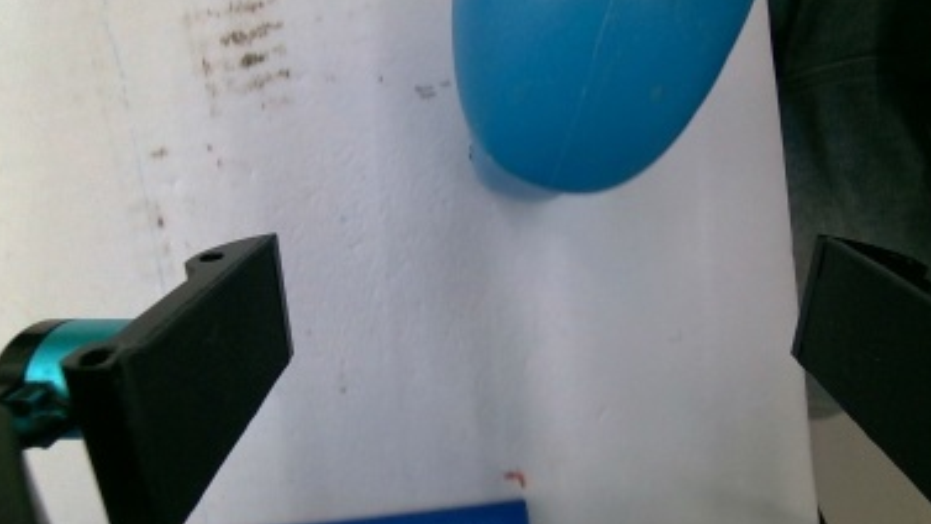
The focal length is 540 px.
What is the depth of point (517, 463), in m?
0.26
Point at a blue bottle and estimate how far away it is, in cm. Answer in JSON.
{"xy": [596, 25], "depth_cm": 8.1}
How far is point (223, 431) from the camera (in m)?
0.08
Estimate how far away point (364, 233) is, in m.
0.25
